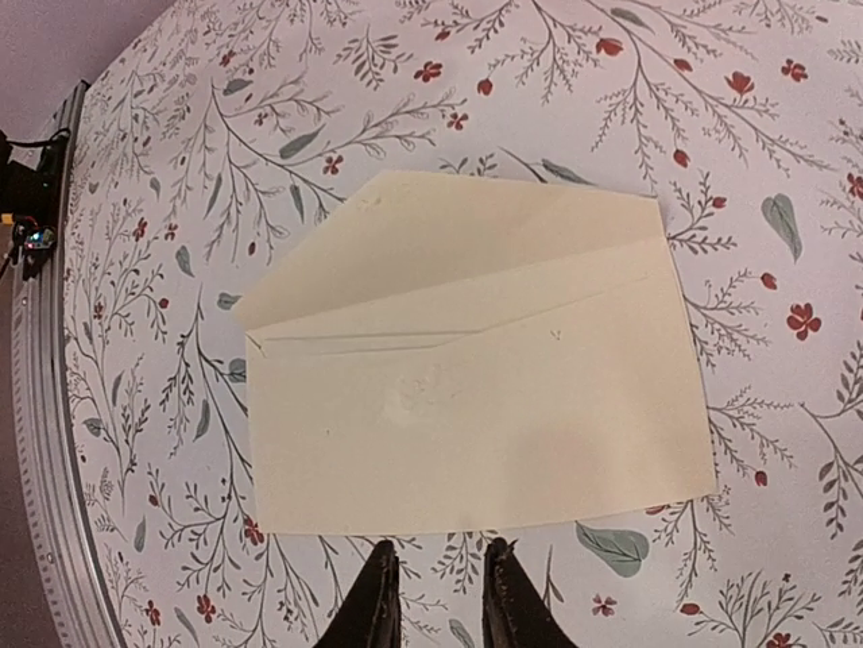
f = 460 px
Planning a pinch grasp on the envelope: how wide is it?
roughly 14.7 cm

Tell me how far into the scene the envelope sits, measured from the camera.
roughly 19.9 cm

